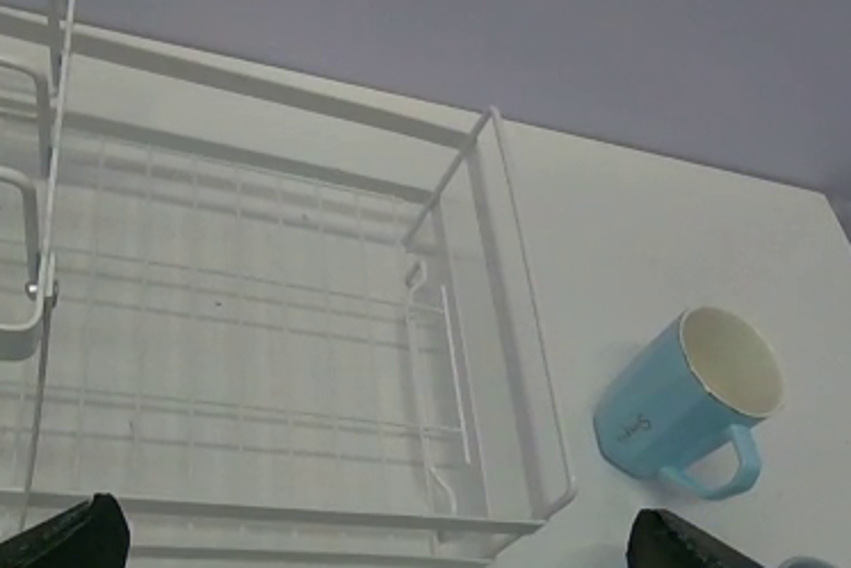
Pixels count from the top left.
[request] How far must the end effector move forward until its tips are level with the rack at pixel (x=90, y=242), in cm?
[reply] 33.2 cm more.
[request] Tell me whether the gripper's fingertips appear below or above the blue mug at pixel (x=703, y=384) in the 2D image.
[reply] In the 2D image, the gripper's fingertips are below the blue mug at pixel (x=703, y=384).
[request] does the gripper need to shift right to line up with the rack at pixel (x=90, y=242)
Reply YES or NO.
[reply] NO
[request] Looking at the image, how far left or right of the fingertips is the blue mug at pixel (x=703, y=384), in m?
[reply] Roughly 0.174 m to the right for the blue mug at pixel (x=703, y=384).
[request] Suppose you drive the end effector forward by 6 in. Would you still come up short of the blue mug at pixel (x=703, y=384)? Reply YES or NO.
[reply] YES
